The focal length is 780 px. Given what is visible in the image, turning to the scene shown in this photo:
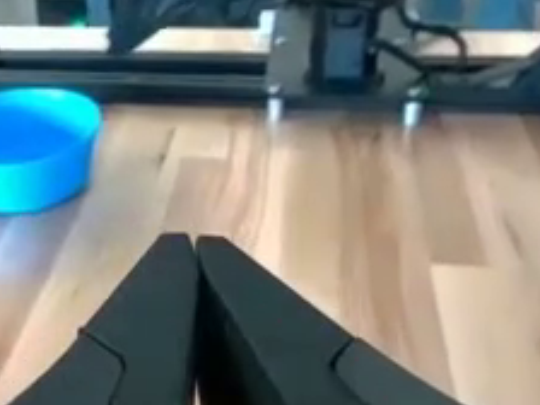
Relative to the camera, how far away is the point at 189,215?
1.743ft

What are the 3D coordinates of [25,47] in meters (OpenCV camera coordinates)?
(-0.248, -0.157, 0.756)

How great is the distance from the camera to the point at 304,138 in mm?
633

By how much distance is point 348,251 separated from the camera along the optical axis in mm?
502

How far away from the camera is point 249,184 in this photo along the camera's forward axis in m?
0.568

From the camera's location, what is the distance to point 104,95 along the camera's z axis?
686 mm

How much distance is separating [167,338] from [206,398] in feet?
0.074

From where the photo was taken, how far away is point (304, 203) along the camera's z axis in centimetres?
54.7

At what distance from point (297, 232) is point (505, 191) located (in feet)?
0.502

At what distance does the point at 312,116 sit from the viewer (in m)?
0.664

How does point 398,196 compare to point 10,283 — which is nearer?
point 10,283

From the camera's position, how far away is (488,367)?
42.0 centimetres

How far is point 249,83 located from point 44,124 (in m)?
0.188

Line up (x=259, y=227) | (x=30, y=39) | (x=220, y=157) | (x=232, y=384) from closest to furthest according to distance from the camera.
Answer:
(x=232, y=384) < (x=259, y=227) < (x=220, y=157) < (x=30, y=39)

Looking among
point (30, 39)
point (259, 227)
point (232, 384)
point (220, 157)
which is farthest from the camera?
point (30, 39)

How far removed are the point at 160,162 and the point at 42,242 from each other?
0.127 m

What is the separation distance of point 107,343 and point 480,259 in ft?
1.476

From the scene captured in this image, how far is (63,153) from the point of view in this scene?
51.4 cm

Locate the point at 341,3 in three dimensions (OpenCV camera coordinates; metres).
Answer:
(0.053, -0.155, 0.615)

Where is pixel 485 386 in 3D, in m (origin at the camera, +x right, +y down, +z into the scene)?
(0.102, 0.088, 0.408)

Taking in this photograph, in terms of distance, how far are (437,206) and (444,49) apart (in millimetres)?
251

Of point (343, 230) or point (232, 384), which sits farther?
point (343, 230)
